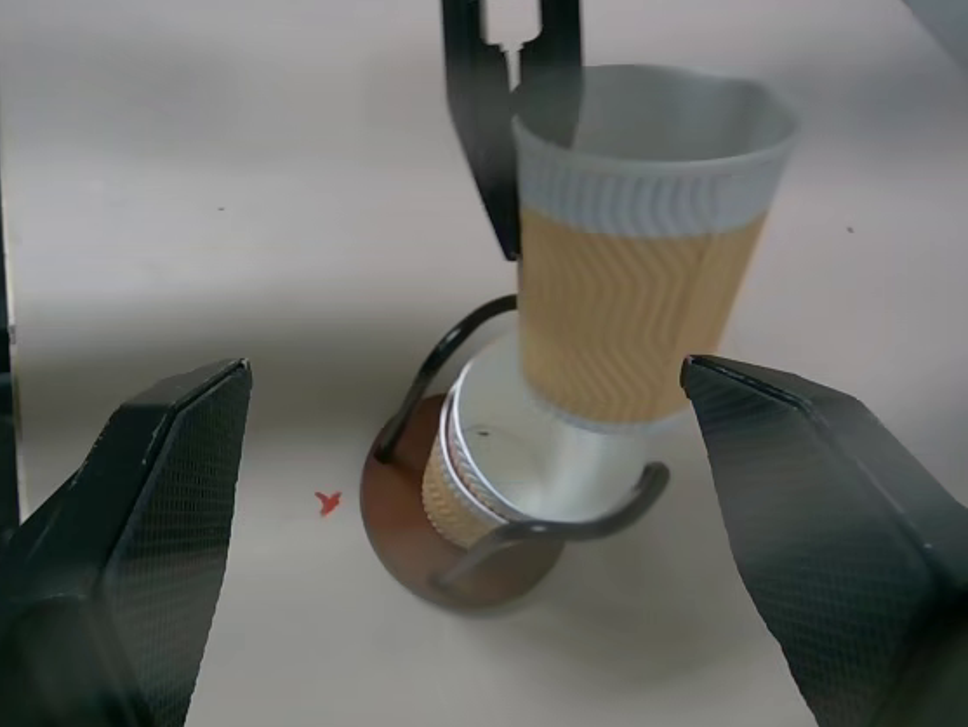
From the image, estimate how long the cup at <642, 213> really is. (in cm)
9.6 centimetres
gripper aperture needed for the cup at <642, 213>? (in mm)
58 millimetres
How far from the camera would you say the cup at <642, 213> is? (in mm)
150 millimetres
